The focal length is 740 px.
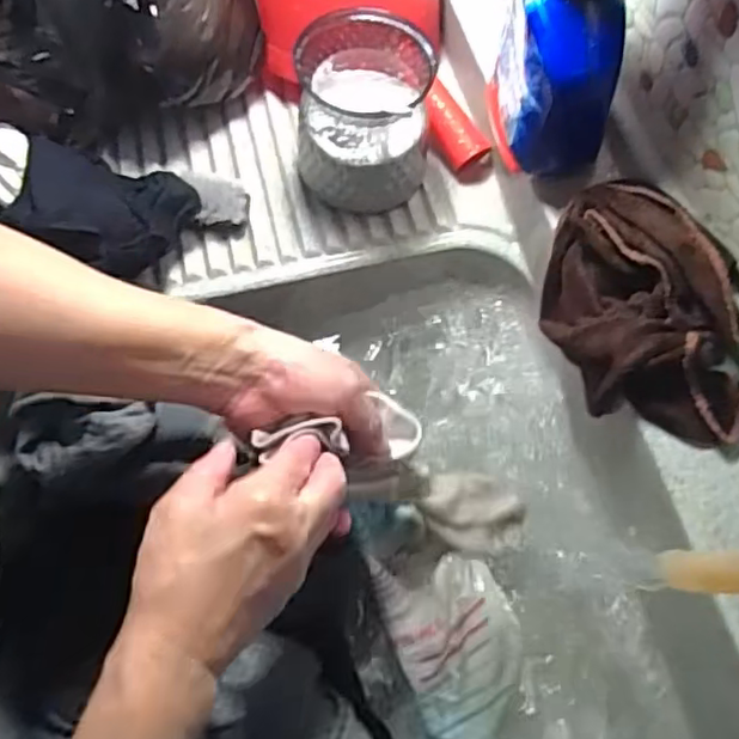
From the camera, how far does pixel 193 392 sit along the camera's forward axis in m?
0.45

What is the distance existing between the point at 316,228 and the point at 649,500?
0.34 meters

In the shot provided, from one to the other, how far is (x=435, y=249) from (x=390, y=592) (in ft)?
0.88

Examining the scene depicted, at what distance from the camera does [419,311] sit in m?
0.65

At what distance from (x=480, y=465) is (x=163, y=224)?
1.004 ft

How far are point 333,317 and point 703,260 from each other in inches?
12.76

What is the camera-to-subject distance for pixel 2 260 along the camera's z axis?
1.265ft

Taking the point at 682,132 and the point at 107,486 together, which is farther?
the point at 107,486

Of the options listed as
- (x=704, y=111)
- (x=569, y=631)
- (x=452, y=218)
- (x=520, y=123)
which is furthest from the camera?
(x=452, y=218)

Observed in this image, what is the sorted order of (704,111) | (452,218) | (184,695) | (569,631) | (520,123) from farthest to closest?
(452,218), (569,631), (520,123), (704,111), (184,695)

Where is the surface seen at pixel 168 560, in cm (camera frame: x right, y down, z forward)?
(-9.4, 8.8, 37.5)

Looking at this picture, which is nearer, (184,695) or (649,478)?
(184,695)

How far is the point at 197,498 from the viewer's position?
0.39 metres

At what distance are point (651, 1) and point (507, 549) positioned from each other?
0.41m

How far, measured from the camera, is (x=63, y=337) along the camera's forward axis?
40.3 centimetres

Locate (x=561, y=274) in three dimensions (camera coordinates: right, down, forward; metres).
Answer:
(0.137, -0.068, 0.509)

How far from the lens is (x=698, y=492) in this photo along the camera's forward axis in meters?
0.45

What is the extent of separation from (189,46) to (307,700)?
45.0cm

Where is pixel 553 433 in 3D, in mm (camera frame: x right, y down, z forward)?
(149, 50, 591)

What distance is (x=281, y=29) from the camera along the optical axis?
59.0 cm

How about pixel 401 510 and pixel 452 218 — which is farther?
pixel 452 218

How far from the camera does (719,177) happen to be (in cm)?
44.4

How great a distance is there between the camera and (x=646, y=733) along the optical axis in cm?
54.3
